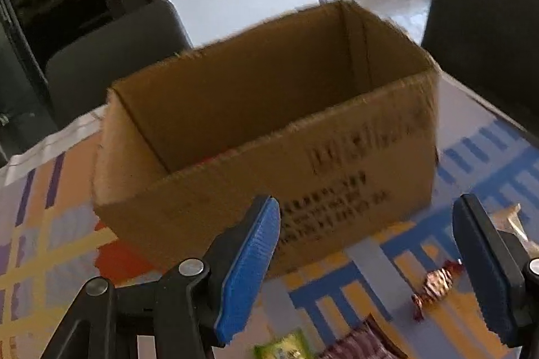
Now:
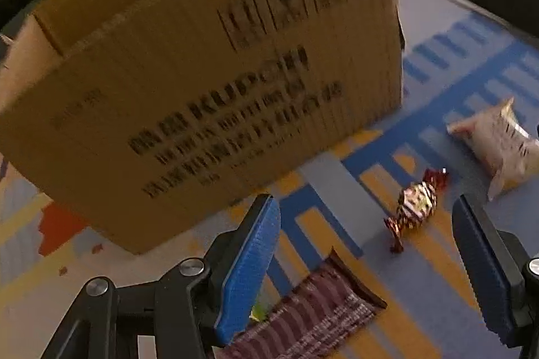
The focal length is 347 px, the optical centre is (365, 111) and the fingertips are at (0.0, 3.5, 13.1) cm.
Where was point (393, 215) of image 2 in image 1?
[418, 292]
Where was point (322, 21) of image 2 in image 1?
[381, 154]
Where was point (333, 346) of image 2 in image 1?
out of view
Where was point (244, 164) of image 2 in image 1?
[305, 245]
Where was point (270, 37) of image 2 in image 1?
[342, 166]
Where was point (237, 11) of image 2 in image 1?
[322, 150]
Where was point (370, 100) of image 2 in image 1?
[407, 201]
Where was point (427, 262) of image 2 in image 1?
[440, 329]
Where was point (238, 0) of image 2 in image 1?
[323, 143]
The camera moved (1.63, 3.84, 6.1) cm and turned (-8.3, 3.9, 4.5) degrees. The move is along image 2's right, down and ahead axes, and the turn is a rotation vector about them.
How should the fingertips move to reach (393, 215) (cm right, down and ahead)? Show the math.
Same point in image 1: (418, 292)
Lens distortion: too large to triangulate
Depth by eye ≈ 20.0 cm
Right of the camera ≈ 1.7 cm
Down from the camera ≈ 6.2 cm
From the fingertips = (right, down, depth) - fingertips = (1.7, 6.2, 20.0) - (0.0, 3.5, 13.1) = (1.7, 2.7, 6.9) cm
Would closing now pinch that exact spot? no
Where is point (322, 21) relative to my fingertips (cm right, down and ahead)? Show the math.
Same point in image 1: (381, 154)
Lens distortion: small
With the camera's turn undone = (381, 154) rotated by (8.3, -3.9, -4.5) degrees = (359, 103)
Disparity in y = 103 - 21 = 82 px
Pixels from centre = 103 - 111 = -8 px
Depth = (focal length · move down - pixels from centre · move ahead) / disparity = (347 · 3.84 - (-8) · 6.1) / 82 = (1332.48 - (-48.8)) / 82 = 1381.28 / 82 = 16.8 cm
Right of the camera = (x - centre x) · depth / focal length = (322 - 365) · 16.8 / 347 = -2.1 cm
Down from the camera = (y - centre y) · depth / focal length = (21 - 111) · 16.8 / 347 = -4.4 cm
From the fingertips = (right, down, depth) - fingertips = (-2.1, -4.4, 16.8) - (0.0, 3.5, 13.1) = (-2.1, -7.9, 3.7) cm
Would closing now pinch that exact spot? no
